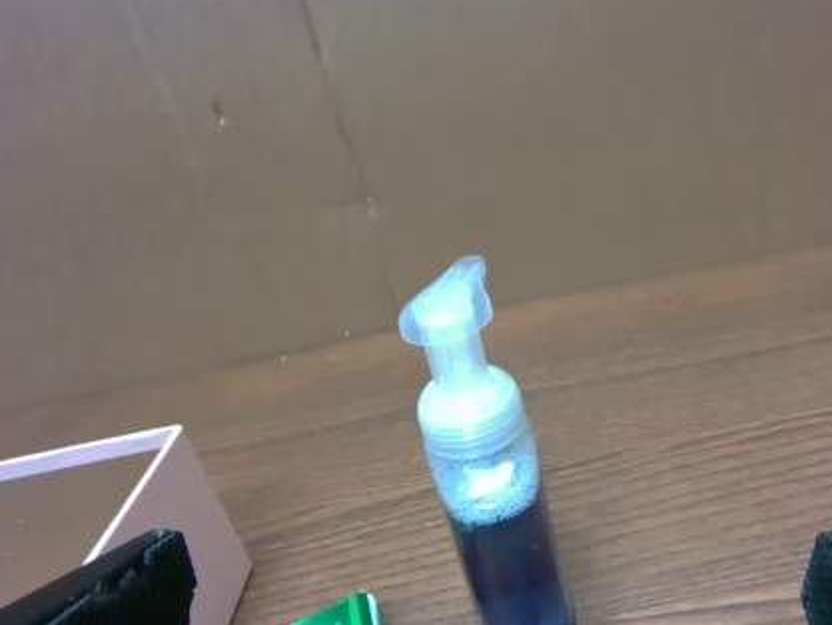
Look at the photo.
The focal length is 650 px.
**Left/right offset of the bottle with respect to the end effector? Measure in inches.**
left 0.2 inches

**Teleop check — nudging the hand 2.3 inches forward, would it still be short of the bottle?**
yep

